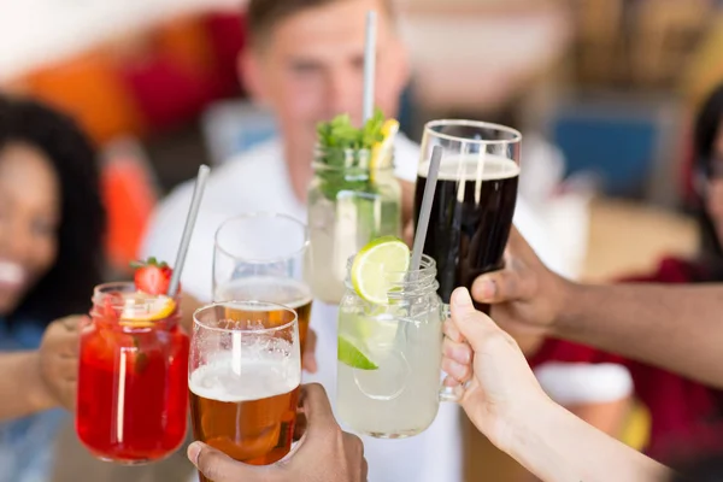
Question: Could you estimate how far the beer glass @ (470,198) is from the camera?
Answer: 106.3 cm or so.

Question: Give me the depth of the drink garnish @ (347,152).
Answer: It's 109.3 cm away.

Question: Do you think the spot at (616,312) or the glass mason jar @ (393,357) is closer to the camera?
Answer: Looks like the glass mason jar @ (393,357).

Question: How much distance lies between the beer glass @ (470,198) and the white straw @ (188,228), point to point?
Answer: ~21.6 cm

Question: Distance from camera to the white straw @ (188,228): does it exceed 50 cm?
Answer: Yes

